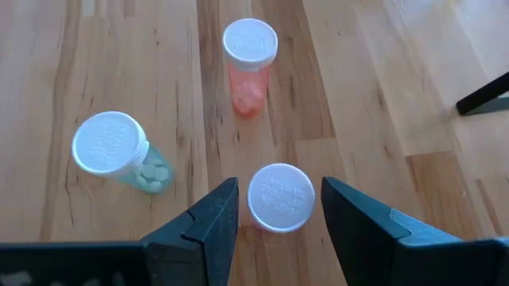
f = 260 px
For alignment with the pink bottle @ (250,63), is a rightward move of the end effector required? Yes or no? no
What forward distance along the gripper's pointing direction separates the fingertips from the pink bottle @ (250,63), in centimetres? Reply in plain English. Around 3.0 centimeters to go.
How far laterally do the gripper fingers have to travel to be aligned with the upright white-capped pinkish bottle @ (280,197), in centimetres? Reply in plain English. 0.3 centimeters left or so.
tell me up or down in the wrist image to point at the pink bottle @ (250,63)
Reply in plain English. The answer is up.
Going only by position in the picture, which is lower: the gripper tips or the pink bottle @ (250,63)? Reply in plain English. In the picture, the gripper tips appear lower than the pink bottle @ (250,63).
